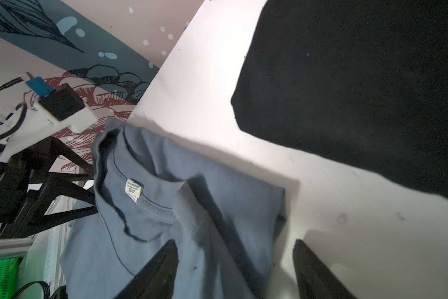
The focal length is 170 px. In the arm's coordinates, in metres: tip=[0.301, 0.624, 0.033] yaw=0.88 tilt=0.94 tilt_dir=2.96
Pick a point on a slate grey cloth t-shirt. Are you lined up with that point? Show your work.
Slate grey cloth t-shirt: at (202, 205)
Going straight down, the gripper lands at: (241, 247)
Offset right in the picture ≈ -0.031 m
Offset up in the picture ≈ 0.023 m
Picture right, in the arm's axes = (cos(yaw), sin(yaw)) = (cos(0.88), sin(0.88)) = (0.637, 0.771)
Picture up, in the arm's axes = (-sin(yaw), cos(yaw)) = (-0.771, 0.637)
Move = offset right * picture right + offset up * picture up = -0.031 * (0.637, 0.771) + 0.023 * (-0.771, 0.637) = (-0.037, -0.009) m
Target = tip + move = (0.301, 0.624) + (-0.037, -0.009) = (0.264, 0.615) m
Distance to move = sqrt((-0.037)^2 + (-0.009)^2) = 0.038 m
Lined up (within 0.02 m)? 0.038 >= 0.02, so no
